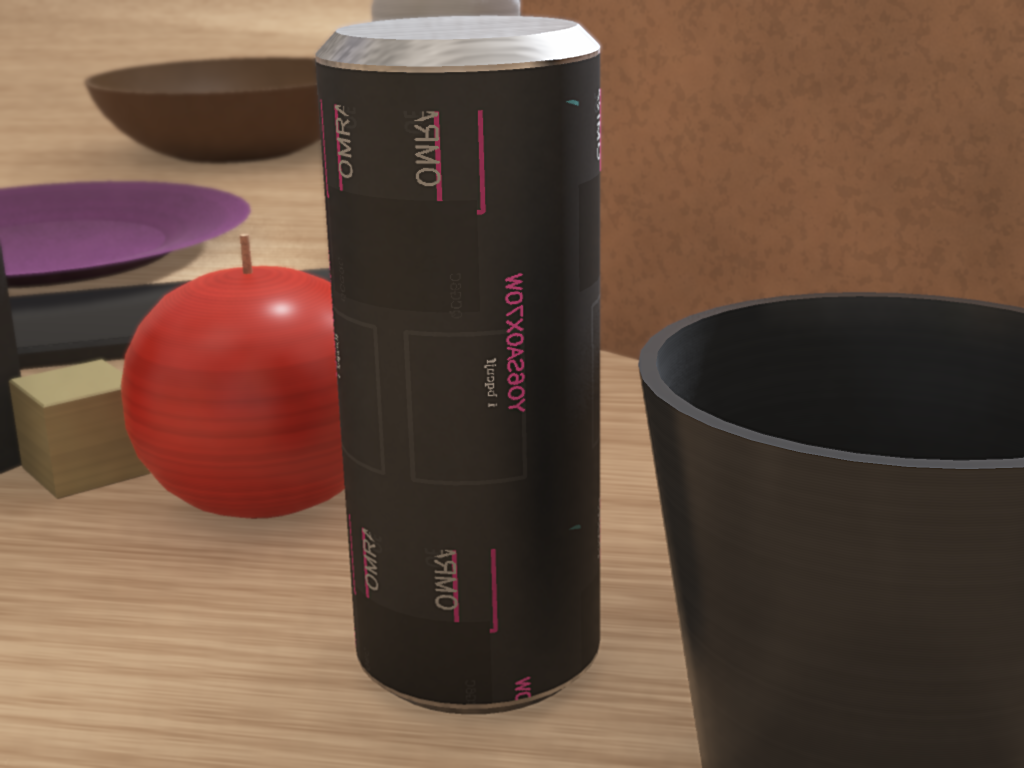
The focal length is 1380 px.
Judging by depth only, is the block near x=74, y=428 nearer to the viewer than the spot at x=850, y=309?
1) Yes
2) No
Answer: 2
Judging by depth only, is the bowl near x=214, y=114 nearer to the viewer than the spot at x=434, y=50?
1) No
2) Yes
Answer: 1
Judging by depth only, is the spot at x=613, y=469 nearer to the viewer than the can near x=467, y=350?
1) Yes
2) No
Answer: 2
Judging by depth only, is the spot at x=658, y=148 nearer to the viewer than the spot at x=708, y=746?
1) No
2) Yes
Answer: 1
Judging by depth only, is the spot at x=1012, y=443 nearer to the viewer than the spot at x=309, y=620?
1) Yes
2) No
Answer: 1
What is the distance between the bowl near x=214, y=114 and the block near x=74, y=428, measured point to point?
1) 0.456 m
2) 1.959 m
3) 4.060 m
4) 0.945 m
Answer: 1
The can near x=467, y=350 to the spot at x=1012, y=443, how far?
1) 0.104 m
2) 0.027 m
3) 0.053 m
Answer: 1
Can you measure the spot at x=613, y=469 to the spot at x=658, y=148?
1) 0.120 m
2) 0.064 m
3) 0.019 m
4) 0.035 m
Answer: 1
